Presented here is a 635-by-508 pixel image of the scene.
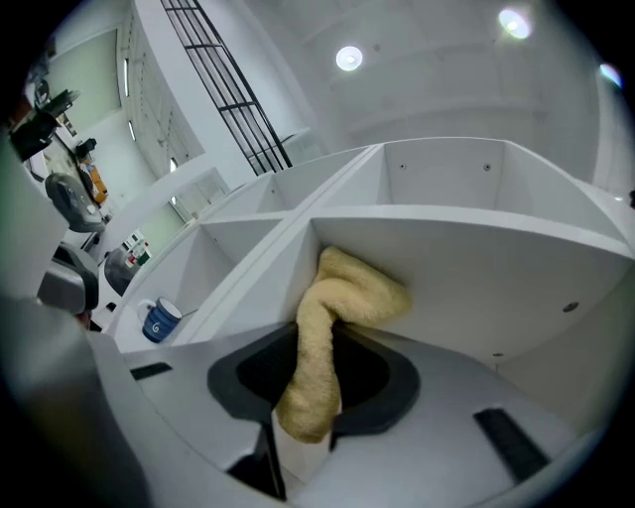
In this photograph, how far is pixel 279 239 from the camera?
0.108m

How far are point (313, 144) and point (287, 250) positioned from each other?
4119 mm

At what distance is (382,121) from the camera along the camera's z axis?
7.489ft

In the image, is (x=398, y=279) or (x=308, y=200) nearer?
(x=398, y=279)

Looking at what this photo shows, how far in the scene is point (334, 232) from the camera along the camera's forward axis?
0.368 feet

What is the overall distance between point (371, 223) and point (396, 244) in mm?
22

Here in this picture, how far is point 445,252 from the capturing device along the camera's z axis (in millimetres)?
73

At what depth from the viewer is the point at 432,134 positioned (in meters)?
2.002

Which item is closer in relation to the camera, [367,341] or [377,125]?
[367,341]

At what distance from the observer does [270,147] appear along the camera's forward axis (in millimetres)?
2396

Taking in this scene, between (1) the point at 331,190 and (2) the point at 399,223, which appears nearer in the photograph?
(2) the point at 399,223

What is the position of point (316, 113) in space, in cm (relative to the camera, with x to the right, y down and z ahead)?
(-4.2, -304.7, 261.3)

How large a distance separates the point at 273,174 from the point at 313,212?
523 millimetres

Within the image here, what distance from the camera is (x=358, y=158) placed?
0.752ft

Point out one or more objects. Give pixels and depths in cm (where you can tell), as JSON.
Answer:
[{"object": "upright divider", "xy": [260, 263], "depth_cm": 9.5}, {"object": "shelf board", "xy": [467, 219]}, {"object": "cloth", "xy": [333, 308], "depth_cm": 9.9}]

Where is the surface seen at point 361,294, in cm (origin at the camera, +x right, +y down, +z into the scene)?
(3.2, 3.1, 10.5)

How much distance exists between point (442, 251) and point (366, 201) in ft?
0.484

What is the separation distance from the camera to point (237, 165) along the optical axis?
1.762 m
